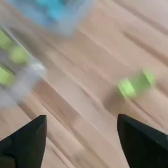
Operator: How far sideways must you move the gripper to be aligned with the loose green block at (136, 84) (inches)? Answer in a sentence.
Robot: Measured sideways from the fingers, the position of the loose green block at (136, 84) is 4.6 inches right.
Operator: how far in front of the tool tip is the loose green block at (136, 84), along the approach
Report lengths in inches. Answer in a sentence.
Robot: In the gripper's forward direction, the gap from the tips to the loose green block at (136, 84) measures 8.0 inches.
